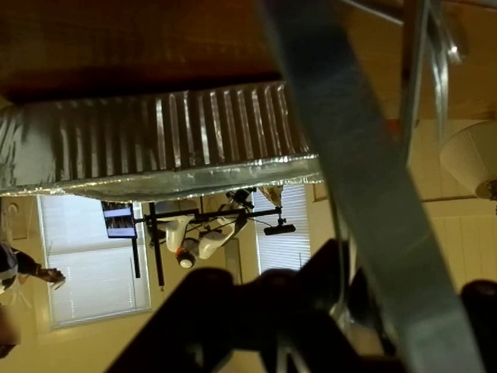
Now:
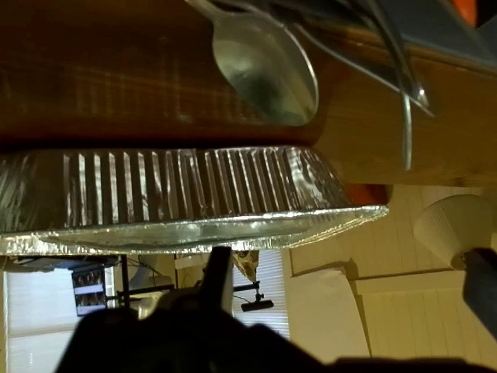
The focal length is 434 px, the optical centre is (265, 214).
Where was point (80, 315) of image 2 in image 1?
[111, 237]
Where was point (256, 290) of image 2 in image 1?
[279, 215]
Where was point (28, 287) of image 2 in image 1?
[60, 209]
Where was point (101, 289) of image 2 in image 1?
[129, 212]
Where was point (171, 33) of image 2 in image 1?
out of view
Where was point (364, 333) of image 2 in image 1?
hidden
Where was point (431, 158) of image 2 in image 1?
[458, 95]
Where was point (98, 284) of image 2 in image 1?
[126, 207]
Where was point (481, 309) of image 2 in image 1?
on the gripper
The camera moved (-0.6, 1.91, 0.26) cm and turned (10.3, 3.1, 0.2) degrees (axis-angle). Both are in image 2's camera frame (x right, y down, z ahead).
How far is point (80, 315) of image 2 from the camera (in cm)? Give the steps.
Same point in image 1: (111, 237)
Lens distortion: small
With the camera's turn undone = (111, 237) rotated by (-10.3, -3.1, -0.2) degrees = (80, 319)
Parallax in y = 319 - 315 = 4 px, too small to triangulate
Depth ≈ 234.7 cm
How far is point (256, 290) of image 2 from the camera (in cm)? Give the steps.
Same point in image 1: (279, 215)
Lens distortion: small
With the camera's turn undone = (279, 215) rotated by (-10.3, -3.1, -0.2) degrees = (256, 294)
Parallax in y = 294 - 290 = 4 px, too small to triangulate
Depth ≈ 233.0 cm
